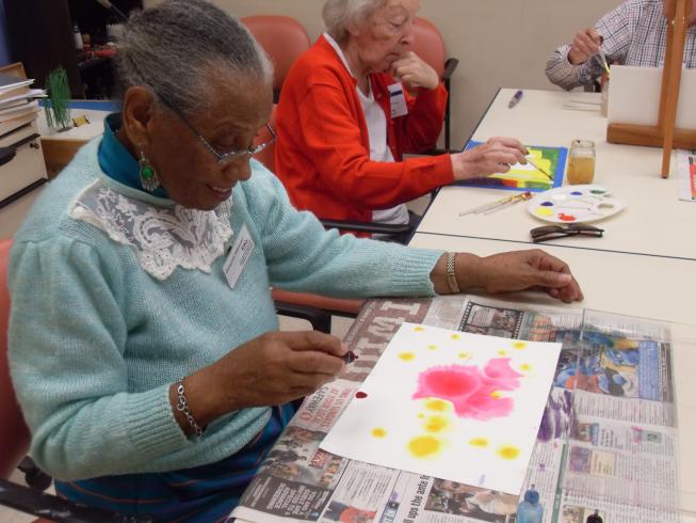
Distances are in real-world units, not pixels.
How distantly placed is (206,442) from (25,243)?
1.34ft

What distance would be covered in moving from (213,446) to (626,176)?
4.41ft

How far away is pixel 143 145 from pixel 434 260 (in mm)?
589

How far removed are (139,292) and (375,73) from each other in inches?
52.2

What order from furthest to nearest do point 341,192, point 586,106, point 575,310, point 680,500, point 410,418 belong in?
point 586,106
point 341,192
point 575,310
point 410,418
point 680,500

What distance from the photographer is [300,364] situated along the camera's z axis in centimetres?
96

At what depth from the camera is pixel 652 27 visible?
8.57 ft

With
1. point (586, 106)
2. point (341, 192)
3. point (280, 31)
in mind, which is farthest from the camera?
point (280, 31)

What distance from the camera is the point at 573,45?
269 centimetres

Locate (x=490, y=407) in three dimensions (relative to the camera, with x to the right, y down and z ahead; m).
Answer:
(0.21, 0.21, 1.06)

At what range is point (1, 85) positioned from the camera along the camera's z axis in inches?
112

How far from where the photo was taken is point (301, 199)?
2092mm

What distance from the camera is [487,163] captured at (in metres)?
1.87

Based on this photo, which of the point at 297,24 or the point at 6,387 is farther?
the point at 297,24

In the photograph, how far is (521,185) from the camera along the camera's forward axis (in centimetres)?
189

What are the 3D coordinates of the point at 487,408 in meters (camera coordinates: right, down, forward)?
(0.20, 0.21, 1.06)

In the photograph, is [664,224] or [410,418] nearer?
[410,418]

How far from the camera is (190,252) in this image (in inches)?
44.9

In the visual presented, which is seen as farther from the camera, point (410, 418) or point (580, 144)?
point (580, 144)

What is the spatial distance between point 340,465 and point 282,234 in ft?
1.82

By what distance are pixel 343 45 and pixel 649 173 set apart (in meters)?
0.91

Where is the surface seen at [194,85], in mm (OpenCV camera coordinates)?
(-207, -237, 981)

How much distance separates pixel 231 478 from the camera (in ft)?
4.00
